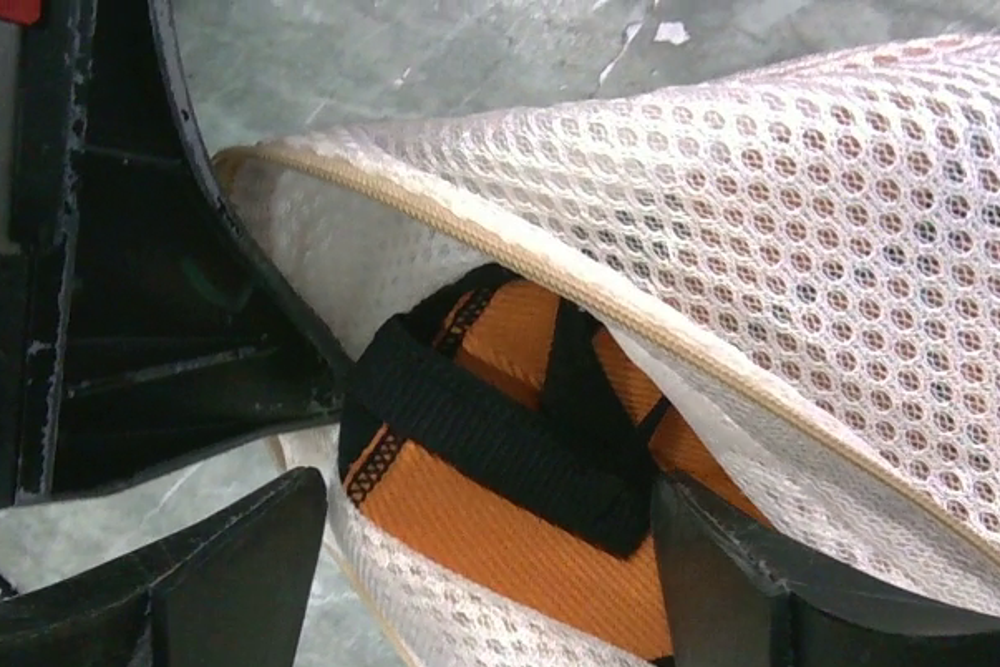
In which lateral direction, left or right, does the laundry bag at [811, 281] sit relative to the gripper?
Right.
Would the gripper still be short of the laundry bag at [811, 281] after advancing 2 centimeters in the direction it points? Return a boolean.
False
